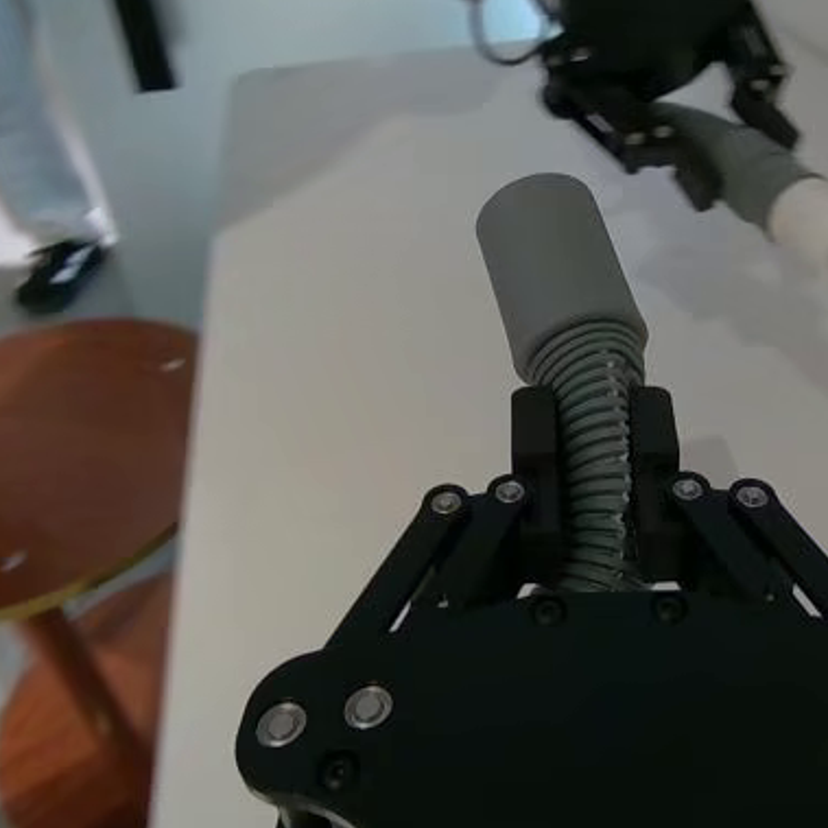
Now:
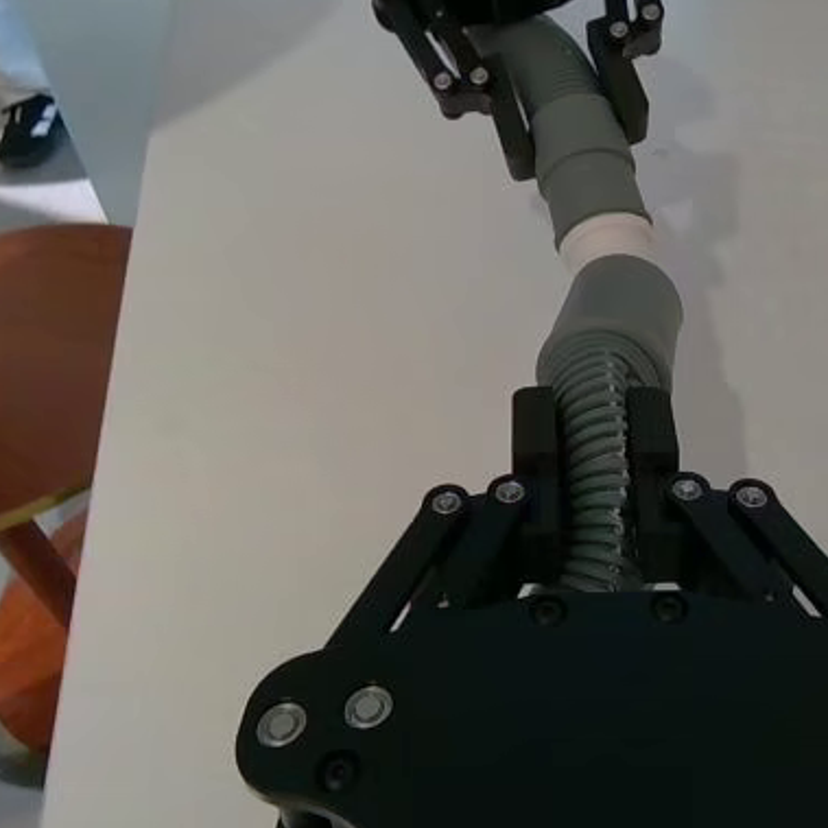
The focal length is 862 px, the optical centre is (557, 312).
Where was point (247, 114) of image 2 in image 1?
[300, 218]
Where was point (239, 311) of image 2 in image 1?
[299, 394]
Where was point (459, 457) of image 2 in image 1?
hidden
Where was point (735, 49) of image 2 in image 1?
hidden
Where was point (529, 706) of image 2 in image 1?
on the gripper
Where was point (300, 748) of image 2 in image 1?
on the gripper
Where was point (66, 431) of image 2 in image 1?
[102, 517]
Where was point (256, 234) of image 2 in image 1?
[312, 326]
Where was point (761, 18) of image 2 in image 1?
hidden
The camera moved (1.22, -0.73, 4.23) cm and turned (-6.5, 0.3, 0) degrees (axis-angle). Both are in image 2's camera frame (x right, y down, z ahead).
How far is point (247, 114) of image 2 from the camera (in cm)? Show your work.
Same point in image 1: (300, 218)
Lens distortion: small
Corrected for the turn = (300, 218) rotated by (6.5, -0.3, 0) degrees = (290, 117)
Disparity in x = 290 - 247 = 43 px
Pixels from centre = 290 - 557 = -267 px
Depth = (focal length * move right - pixels from centre * move ahead) / disparity = (862 * 1.22 - (-267) * 4.23) / 43 = (1051.64 - (-1129.41)) / 43 = 2181.05 / 43 = 50.7 cm
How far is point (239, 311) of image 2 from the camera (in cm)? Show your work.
Same point in image 1: (299, 394)
Lens distortion: small
Corrected for the turn = (299, 394) rotated by (6.5, -0.3, 0) degrees = (295, 296)
Disparity in x = 295 - 239 = 56 px
Pixels from centre = 295 - 557 = -262 px
Depth = (focal length * move right - pixels from centre * move ahead) / disparity = (862 * 1.22 - (-262) * 4.23) / 56 = (1051.64 - (-1108.26)) / 56 = 2159.9 / 56 = 38.6 cm
